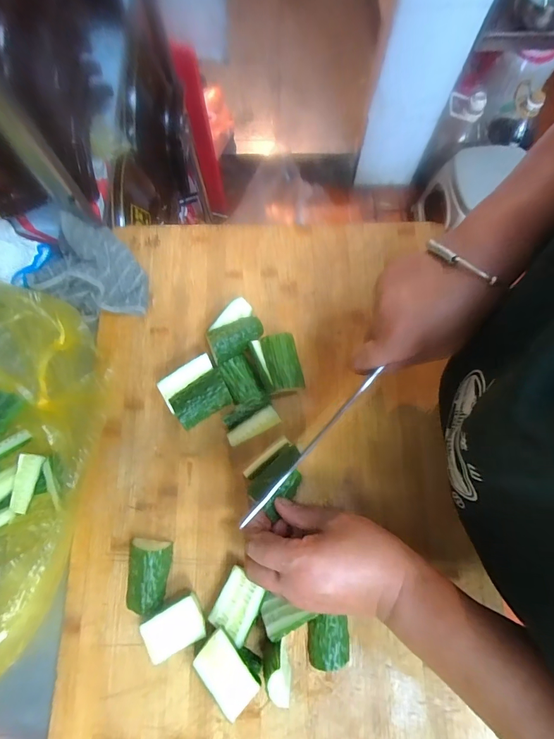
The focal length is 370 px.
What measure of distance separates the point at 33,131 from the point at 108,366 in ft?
0.752

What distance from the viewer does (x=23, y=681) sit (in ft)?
1.144

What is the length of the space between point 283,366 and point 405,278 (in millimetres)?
138

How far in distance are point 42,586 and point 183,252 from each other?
343 mm

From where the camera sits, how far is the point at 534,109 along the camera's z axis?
3.602ft

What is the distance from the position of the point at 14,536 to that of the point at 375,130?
53.81 inches

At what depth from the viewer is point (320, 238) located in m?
0.435

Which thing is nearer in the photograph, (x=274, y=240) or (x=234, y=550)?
(x=234, y=550)

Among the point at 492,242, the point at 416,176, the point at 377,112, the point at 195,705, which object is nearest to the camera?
the point at 492,242

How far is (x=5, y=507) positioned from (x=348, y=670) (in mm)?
360

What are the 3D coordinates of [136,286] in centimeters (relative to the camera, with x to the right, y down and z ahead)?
(-15.3, -9.1, 40.2)

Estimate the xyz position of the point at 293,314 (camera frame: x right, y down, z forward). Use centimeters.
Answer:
(1.9, -6.2, 41.0)

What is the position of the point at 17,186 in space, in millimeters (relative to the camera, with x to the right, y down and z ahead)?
(-279, -196, 395)

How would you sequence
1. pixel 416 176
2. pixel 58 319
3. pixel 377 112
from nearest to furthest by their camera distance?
pixel 58 319
pixel 377 112
pixel 416 176

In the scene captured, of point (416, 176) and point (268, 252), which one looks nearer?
point (268, 252)

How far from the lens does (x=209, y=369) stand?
37.3cm

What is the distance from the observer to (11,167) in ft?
1.248

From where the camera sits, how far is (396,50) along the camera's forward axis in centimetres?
97.0

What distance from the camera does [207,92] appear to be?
1202 mm

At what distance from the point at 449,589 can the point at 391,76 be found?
125.6cm

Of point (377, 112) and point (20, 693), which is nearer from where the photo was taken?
point (20, 693)

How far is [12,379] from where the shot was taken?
396 millimetres

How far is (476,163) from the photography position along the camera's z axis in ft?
4.006
